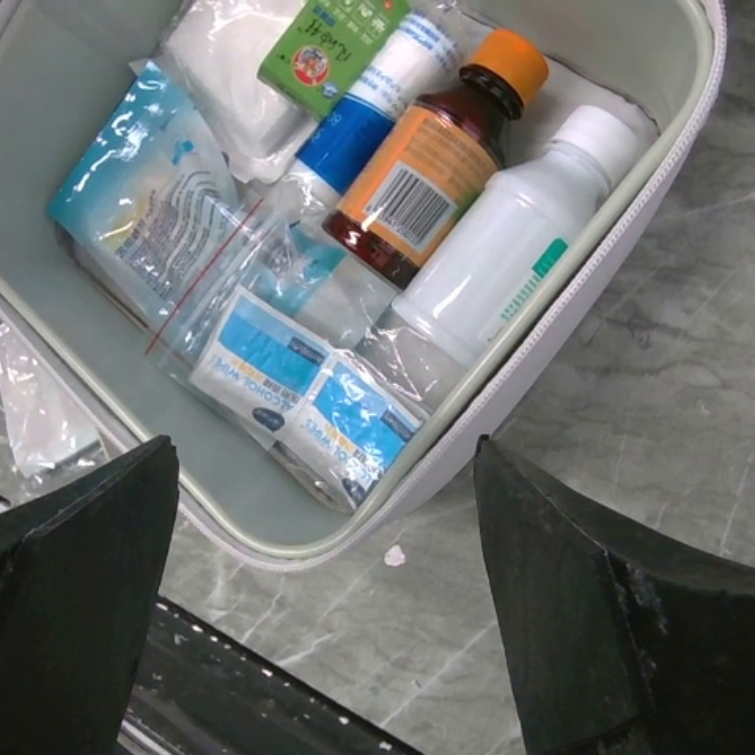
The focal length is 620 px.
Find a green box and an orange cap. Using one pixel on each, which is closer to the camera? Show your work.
Green box: at (332, 38), depth ≈ 25.4 cm
Orange cap: at (504, 54), depth ≈ 22.5 cm
Depths: 22.5 < 25.4
Answer: orange cap
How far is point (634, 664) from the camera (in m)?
0.066
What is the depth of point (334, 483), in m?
0.261
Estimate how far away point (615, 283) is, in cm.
24.7
